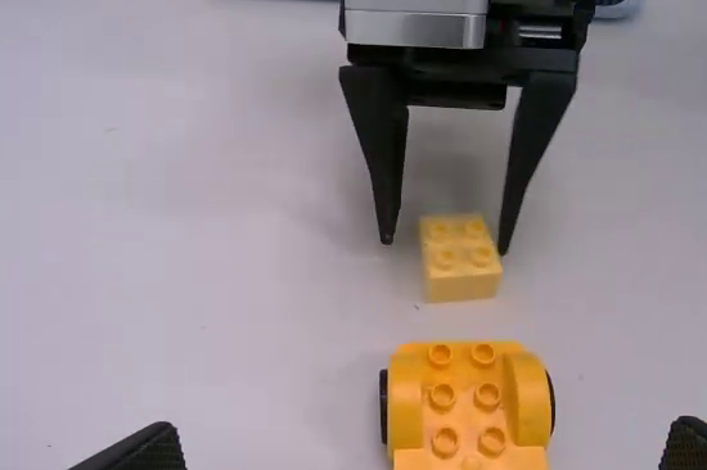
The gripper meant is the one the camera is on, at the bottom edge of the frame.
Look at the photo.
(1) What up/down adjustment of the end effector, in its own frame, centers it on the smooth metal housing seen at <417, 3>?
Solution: Up by 7.8 centimetres.
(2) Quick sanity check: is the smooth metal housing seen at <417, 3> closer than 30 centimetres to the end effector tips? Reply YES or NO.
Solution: YES.
